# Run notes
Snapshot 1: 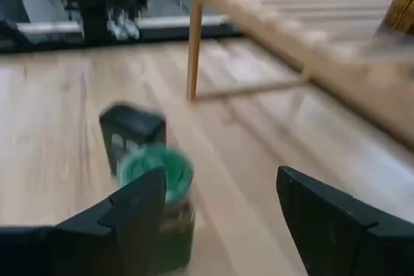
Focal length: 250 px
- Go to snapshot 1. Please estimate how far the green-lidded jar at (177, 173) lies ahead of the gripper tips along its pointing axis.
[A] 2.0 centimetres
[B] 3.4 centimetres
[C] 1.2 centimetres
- B
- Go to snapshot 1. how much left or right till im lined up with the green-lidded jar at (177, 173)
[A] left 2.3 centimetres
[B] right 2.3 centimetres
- A
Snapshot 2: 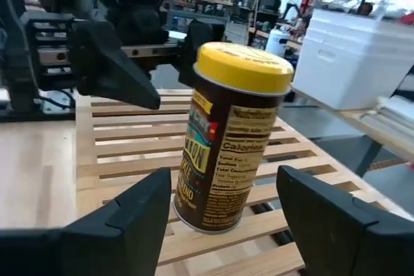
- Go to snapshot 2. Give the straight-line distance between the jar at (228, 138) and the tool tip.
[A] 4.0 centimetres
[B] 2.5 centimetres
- B
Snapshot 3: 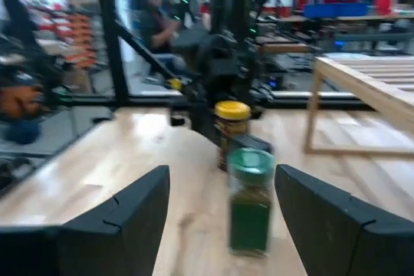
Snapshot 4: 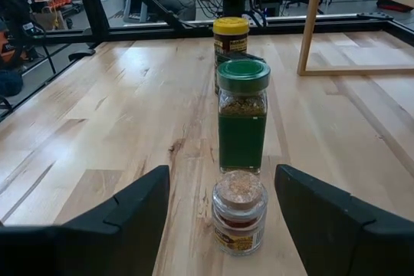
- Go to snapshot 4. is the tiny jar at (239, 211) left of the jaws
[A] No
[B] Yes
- A
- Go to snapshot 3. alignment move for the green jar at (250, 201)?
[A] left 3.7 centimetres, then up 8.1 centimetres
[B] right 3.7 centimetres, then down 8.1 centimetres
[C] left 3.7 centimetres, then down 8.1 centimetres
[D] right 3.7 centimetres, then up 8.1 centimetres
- B
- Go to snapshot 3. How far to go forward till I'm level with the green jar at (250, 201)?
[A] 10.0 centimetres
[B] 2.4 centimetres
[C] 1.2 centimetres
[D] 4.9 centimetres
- A
